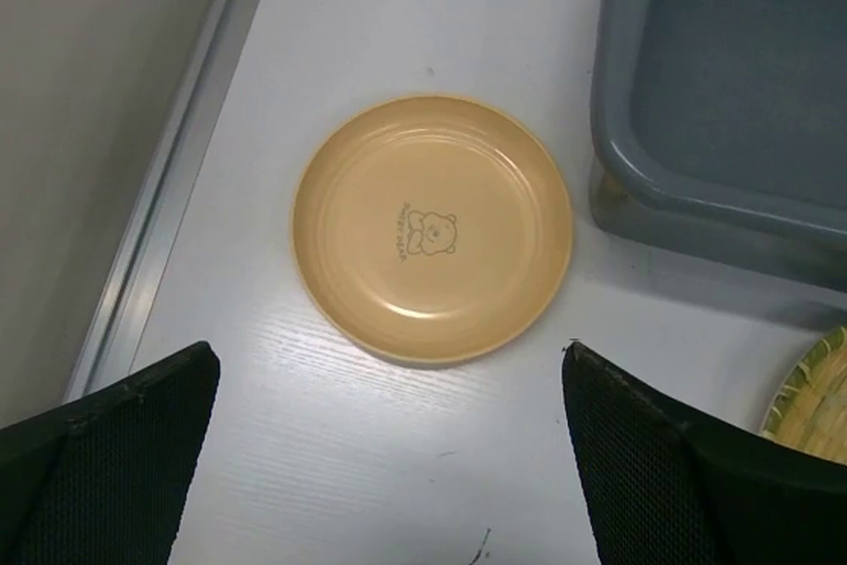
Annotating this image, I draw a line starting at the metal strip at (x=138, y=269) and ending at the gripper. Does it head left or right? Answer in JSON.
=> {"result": "right"}
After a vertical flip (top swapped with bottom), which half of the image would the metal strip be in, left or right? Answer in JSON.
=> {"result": "left"}
